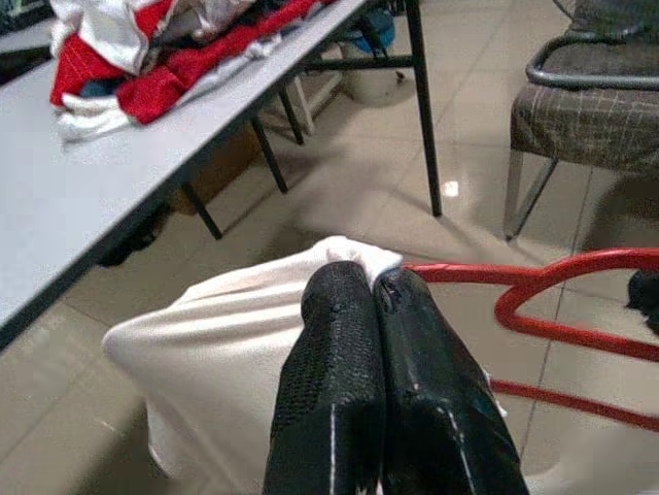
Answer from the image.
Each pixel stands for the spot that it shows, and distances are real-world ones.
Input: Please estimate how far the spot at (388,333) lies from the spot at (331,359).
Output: 0.5 in
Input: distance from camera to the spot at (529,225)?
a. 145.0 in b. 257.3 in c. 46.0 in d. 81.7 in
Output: c
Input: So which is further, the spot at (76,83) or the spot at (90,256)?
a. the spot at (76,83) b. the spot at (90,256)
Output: a
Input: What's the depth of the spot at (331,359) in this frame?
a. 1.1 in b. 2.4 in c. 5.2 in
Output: b
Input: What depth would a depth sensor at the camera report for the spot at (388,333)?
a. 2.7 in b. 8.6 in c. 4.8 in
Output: a
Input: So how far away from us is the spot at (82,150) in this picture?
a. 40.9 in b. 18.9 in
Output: b
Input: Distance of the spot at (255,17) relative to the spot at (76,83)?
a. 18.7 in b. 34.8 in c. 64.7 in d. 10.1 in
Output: d
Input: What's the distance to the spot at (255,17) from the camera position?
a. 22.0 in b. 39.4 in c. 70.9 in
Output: a
